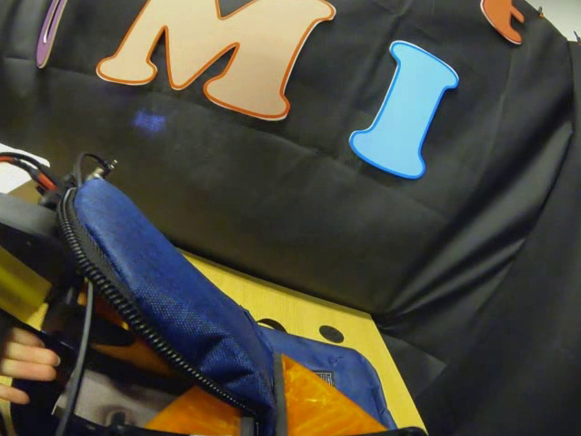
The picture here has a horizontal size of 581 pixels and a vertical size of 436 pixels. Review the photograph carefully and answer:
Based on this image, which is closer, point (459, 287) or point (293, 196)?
point (293, 196)

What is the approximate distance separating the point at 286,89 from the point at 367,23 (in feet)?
0.767

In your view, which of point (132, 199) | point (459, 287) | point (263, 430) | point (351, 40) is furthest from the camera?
point (459, 287)

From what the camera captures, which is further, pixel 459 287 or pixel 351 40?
pixel 459 287

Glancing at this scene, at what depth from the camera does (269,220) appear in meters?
0.546

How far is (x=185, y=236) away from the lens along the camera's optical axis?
550 millimetres

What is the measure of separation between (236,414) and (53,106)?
69.5 cm

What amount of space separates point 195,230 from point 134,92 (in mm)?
334

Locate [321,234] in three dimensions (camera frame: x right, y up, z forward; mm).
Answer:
(60, -36, 559)

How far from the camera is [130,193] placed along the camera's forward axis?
516 mm

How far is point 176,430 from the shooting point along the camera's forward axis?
0.193ft

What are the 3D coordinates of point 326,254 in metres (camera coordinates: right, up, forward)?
(0.073, -0.082, 0.574)

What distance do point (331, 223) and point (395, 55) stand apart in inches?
15.65

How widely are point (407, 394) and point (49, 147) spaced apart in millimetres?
915

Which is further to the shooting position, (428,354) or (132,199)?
(428,354)

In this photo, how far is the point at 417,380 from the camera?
0.664 meters

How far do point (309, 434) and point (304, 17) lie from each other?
0.591 meters

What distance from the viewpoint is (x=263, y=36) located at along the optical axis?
0.416 meters

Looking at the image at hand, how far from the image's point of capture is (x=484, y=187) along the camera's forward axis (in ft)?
1.747

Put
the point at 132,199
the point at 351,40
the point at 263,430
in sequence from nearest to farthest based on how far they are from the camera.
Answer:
1. the point at 263,430
2. the point at 351,40
3. the point at 132,199

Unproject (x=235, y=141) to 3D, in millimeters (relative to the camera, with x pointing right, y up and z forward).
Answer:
(-95, 154, 492)

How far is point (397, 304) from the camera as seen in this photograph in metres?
0.619

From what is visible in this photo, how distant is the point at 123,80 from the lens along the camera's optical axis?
422 millimetres
